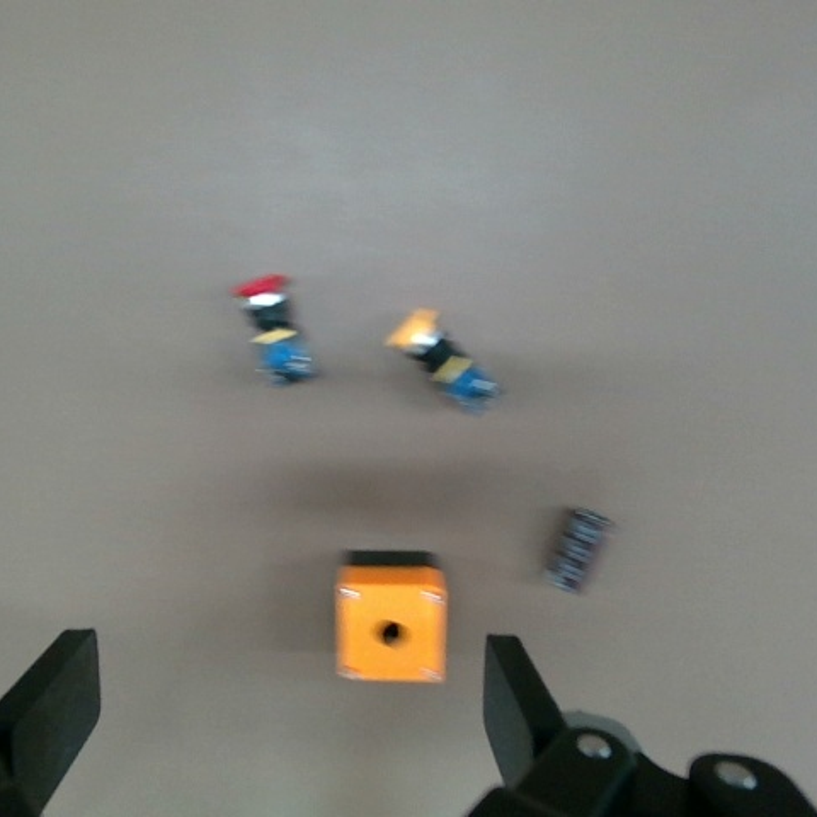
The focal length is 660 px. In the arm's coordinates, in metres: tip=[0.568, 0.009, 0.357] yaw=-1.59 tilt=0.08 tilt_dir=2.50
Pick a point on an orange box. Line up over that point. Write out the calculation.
Orange box: at (388, 622)
Spot straight below the gripper: (345, 404)
Error right in the image ≈ 0.033 m
Error up in the image ≈ -0.156 m
Image right, in the arm's axes = (cos(yaw), sin(yaw)) = (cos(-1.59), sin(-1.59)) = (-0.019, -1.000)
Image up, in the arm's axes = (-sin(yaw), cos(yaw)) = (1.000, -0.019)
Move = error right × image right + error up × image up = 0.033 × (-0.019, -1.000) + (-0.156) × (1.000, -0.019) = (-0.157, -0.030) m
Goal = tip + move = (0.568, 0.009) + (-0.157, -0.030) = (0.411, -0.021) m
Distance to move = √((-0.157)² + (-0.030)²) = 0.160 m
Lined up to begin with (within 0.02 m)? 0.160 ≥ 0.02, so no
